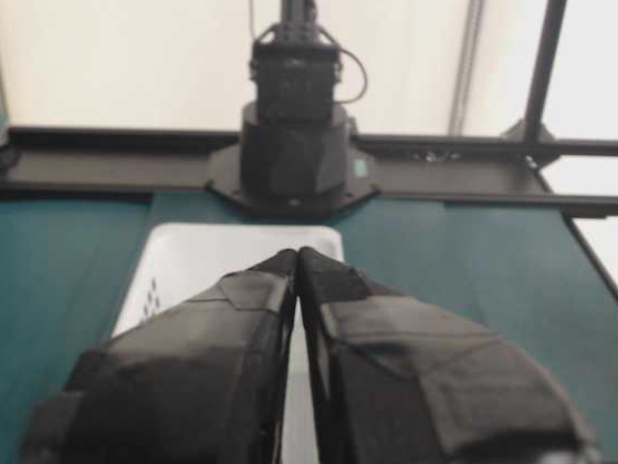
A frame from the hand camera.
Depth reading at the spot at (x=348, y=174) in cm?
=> around 77.3 cm
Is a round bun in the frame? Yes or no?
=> no
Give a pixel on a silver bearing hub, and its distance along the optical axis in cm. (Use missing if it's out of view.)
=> missing
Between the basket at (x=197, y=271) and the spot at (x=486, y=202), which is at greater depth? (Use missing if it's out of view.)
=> the spot at (x=486, y=202)
